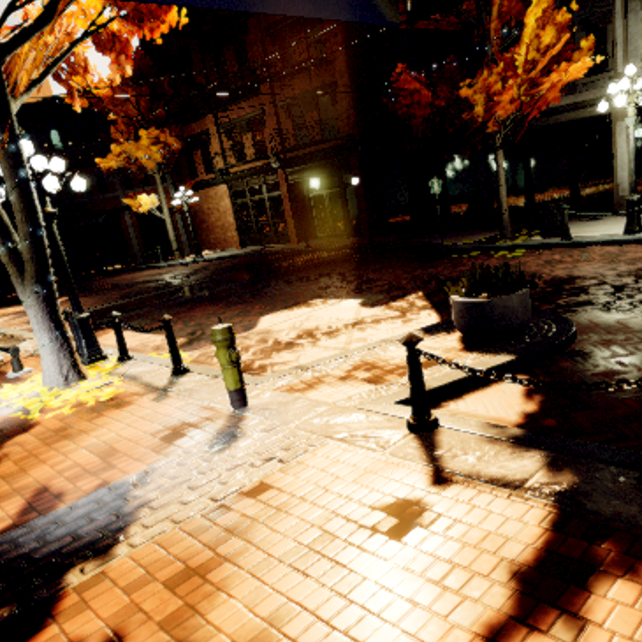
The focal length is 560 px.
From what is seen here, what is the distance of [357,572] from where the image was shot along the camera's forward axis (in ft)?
10.6

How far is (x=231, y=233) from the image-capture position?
3257 cm

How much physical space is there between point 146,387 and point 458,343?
436cm

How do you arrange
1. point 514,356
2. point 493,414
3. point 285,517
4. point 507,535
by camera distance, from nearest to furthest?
point 507,535 < point 285,517 < point 493,414 < point 514,356

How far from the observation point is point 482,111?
14500mm

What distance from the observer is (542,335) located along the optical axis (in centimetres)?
695

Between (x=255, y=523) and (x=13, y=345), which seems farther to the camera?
(x=13, y=345)

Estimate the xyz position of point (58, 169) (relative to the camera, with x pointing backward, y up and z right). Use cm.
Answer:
(-970, 242, -424)

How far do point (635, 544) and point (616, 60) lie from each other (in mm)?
16947

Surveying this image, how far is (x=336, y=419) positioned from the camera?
218 inches

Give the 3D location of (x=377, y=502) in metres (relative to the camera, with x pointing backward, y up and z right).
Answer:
(-3.94, -1.31, 0.41)

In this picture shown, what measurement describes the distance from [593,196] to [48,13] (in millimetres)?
14752

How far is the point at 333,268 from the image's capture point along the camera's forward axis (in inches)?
712

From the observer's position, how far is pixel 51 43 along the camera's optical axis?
10.00 m

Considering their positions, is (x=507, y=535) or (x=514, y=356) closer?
(x=507, y=535)

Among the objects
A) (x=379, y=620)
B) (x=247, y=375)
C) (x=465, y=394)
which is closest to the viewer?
(x=379, y=620)

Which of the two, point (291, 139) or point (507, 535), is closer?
point (507, 535)

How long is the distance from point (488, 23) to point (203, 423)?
12.2 metres

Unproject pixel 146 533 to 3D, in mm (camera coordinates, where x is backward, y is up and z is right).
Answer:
(-4097, -1572, -1266)

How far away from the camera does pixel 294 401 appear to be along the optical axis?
625 cm

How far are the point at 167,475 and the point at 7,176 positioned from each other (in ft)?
17.6

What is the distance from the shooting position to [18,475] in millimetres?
5732

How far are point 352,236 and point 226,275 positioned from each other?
21.8 feet
